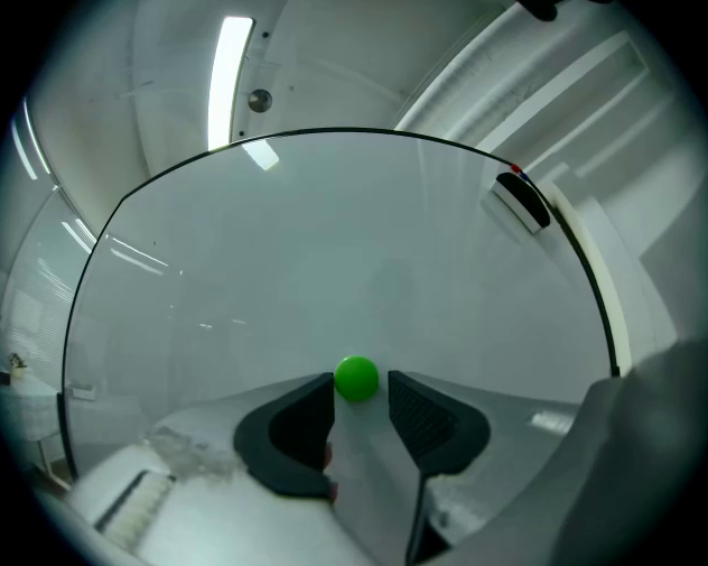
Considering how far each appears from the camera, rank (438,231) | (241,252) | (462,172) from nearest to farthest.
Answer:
(241,252), (438,231), (462,172)

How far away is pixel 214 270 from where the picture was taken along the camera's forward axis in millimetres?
137

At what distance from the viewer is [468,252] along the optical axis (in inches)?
6.29

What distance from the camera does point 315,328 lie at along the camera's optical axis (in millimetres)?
122

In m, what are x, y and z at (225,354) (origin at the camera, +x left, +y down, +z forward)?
(0.101, 0.056, 0.108)

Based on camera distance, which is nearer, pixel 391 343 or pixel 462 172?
pixel 391 343

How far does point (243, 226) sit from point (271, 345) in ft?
0.43

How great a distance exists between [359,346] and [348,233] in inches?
4.07

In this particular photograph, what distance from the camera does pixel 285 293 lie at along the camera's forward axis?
0.13 m

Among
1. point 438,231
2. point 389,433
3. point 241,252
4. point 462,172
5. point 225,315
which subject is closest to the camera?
point 389,433

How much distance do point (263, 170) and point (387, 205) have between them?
188mm

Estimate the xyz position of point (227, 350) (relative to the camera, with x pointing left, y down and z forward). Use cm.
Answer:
(9.9, 5.3, 11.0)

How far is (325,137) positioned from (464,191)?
26.2cm

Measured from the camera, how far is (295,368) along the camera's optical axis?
109 mm

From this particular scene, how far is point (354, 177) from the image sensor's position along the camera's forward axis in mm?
200

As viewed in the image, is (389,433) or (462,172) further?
(462,172)

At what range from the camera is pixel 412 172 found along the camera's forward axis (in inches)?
8.51

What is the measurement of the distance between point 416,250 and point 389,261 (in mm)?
32

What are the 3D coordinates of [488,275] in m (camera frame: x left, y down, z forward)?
(-0.142, -0.009, 0.150)

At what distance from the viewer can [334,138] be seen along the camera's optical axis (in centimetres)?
25.6

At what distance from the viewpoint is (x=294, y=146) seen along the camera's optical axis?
0.787 feet

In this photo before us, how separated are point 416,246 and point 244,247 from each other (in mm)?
169

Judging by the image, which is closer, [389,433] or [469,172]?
[389,433]
